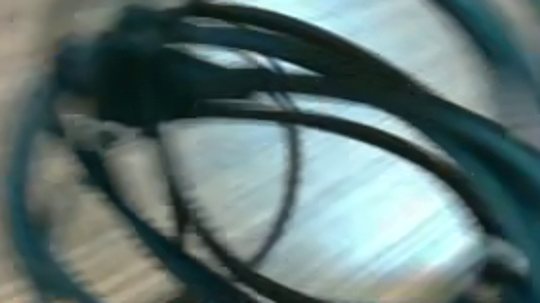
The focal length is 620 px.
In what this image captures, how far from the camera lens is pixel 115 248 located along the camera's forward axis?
0.24 metres

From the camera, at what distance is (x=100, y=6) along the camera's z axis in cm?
23.5

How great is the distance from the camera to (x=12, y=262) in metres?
0.21

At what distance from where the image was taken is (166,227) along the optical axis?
0.25 metres

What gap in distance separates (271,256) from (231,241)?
23mm

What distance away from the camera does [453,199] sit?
354 mm

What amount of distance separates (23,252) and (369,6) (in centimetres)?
20.3

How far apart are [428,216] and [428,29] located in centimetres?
10.3

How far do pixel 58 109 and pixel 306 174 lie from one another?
11.9cm

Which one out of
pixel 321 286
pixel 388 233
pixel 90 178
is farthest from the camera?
pixel 388 233

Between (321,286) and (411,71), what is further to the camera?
(411,71)

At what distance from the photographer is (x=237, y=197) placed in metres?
0.27

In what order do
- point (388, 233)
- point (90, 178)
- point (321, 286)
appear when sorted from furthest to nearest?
point (388, 233)
point (321, 286)
point (90, 178)

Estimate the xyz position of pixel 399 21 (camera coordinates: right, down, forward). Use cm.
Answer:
(6.9, -6.9, 33.0)

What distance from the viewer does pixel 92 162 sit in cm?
23.2

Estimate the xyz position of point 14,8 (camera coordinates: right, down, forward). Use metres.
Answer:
(-0.090, -0.051, 0.217)

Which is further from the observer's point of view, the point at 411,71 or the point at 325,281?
the point at 411,71

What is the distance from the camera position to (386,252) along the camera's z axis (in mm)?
322

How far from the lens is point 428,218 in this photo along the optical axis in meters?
0.34

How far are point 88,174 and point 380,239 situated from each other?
0.16 meters

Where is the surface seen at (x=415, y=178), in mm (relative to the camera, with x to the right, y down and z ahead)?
(78, 14, 336)

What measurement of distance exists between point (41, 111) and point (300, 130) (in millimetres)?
119
